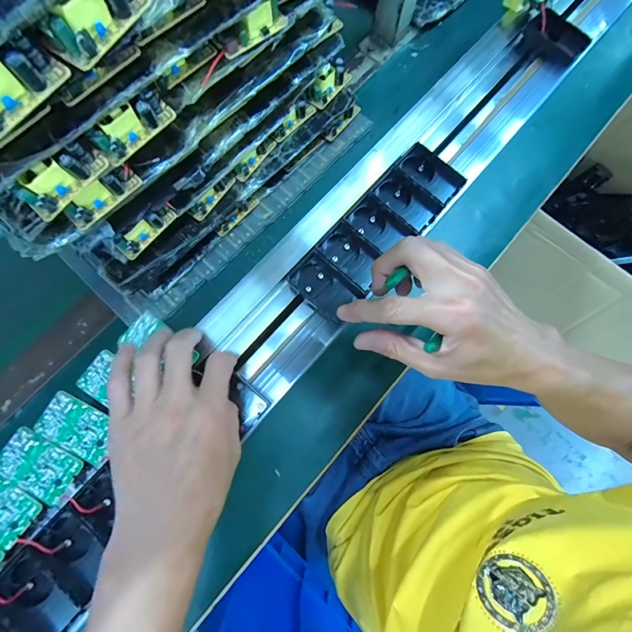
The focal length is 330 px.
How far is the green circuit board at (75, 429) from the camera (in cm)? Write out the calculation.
Opposite edges: (38, 419), (106, 459)
True span ≈ 6.6 cm
Span in pixels = √((106 − 38)² + (459 − 419)²) = 79 px
Depth = focal length × true span ÷ span in pixels = 330 × 6.6 ÷ 79 = 27.6 cm
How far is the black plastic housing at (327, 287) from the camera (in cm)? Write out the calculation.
Opposite edges: (288, 275), (340, 323)
True span ≈ 7.1 cm
Span in pixels = √((340 − 288)² + (323 − 275)²) = 71 px
Depth = focal length × true span ÷ span in pixels = 330 × 7.1 ÷ 71 = 33.0 cm
